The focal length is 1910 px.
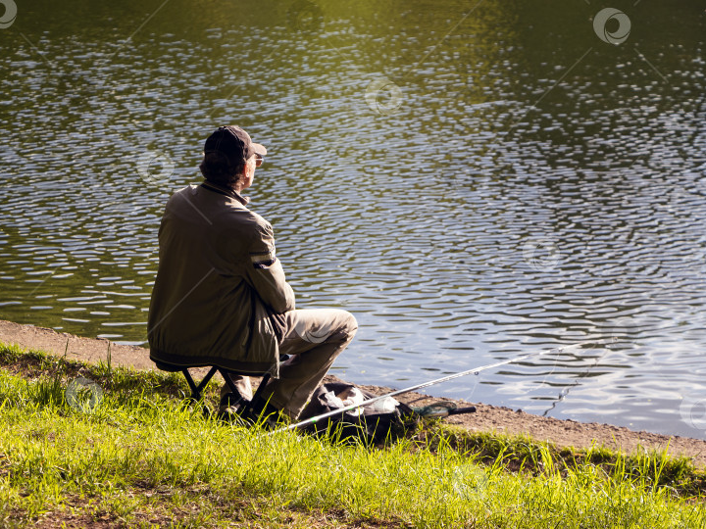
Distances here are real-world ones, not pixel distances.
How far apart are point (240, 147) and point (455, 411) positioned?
9.16 feet

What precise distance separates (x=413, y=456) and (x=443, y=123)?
29567mm

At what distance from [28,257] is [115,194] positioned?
6.15 m

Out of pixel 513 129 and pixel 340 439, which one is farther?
pixel 513 129

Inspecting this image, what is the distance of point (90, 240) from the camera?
81.4 feet

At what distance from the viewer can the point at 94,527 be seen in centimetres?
691

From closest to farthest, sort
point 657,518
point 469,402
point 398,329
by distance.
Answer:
1. point 657,518
2. point 469,402
3. point 398,329

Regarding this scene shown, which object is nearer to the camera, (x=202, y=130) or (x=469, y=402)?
(x=469, y=402)

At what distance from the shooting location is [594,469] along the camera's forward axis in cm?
956

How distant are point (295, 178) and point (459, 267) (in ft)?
31.4

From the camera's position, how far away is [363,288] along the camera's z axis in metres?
20.5

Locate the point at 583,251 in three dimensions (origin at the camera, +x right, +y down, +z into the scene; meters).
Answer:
(2.75, -0.16, 22.67)

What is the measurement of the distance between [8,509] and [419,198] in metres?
21.3

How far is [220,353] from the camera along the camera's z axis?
9803 millimetres

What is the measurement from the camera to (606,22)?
220ft

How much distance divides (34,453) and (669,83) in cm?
3869

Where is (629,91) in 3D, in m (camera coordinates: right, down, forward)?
(6.39, -4.00, 44.04)

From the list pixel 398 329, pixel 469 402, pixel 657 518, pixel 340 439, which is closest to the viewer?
pixel 657 518

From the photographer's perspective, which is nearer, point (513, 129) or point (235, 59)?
point (513, 129)

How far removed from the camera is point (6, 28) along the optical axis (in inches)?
2612

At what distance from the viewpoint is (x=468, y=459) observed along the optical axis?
9.53 m

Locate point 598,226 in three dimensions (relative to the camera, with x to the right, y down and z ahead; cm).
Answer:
(319, -49, 2472)

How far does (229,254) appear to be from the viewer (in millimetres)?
9568
